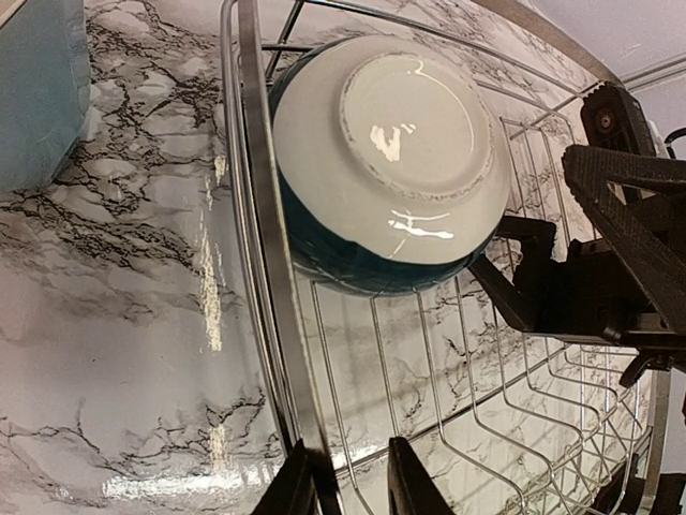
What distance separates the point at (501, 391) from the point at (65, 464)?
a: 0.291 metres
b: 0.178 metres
a
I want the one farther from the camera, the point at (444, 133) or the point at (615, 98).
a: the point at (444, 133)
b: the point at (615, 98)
b
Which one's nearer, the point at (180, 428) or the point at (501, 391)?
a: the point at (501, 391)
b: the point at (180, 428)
b
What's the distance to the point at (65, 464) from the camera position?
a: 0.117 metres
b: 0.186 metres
a
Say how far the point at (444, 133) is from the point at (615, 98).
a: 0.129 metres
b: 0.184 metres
a
